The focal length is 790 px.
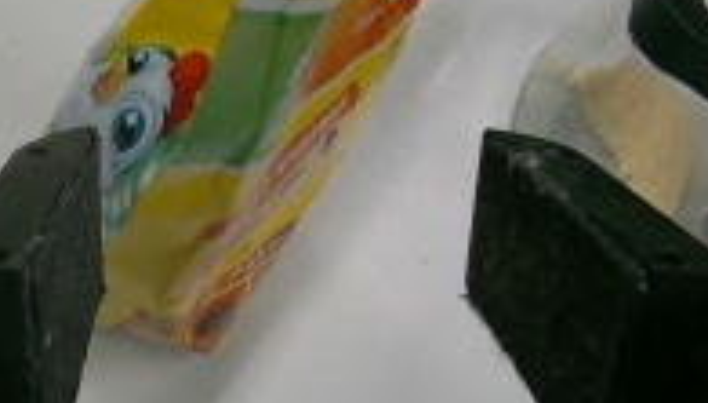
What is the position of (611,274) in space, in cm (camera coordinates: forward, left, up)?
(8.0, -2.4, -0.7)

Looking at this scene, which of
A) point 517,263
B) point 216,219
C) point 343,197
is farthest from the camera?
point 343,197

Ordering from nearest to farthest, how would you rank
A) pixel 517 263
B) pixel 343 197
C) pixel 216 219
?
pixel 517 263, pixel 216 219, pixel 343 197

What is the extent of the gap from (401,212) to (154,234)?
0.424ft

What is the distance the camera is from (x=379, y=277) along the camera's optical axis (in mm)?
262

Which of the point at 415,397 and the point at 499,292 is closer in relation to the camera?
the point at 499,292

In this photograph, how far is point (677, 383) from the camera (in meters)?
0.08

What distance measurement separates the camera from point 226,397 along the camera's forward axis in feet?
0.72

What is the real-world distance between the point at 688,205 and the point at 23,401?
0.874ft

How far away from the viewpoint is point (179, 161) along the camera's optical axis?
0.488 ft

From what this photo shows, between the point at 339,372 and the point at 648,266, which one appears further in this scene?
the point at 339,372

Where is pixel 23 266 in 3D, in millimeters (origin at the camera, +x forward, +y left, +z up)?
(68, 30, -6)

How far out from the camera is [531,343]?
9.4 cm

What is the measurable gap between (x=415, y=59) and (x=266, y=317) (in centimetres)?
13.1

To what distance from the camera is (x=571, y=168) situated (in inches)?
3.79

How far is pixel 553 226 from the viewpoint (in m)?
0.09

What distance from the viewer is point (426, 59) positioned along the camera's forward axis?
32.0 cm

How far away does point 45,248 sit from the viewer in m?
0.07

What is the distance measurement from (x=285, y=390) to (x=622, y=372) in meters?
0.16

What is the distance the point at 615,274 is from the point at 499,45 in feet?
0.90

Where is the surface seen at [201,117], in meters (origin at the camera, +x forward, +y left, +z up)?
(0.145, 0.029, 0.016)

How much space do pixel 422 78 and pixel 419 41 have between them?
0.060ft

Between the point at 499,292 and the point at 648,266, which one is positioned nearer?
the point at 648,266
